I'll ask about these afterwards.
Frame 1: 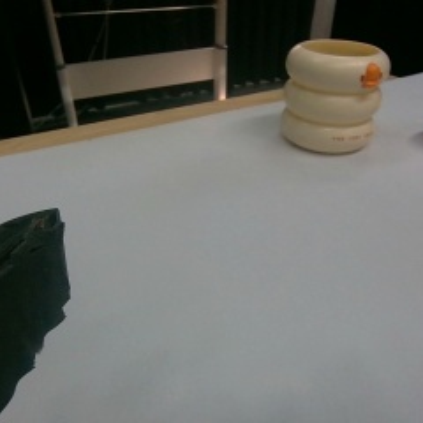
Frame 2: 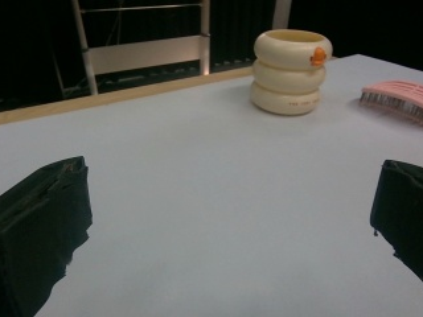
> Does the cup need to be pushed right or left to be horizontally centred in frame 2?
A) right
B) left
B) left
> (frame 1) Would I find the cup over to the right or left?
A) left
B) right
B) right
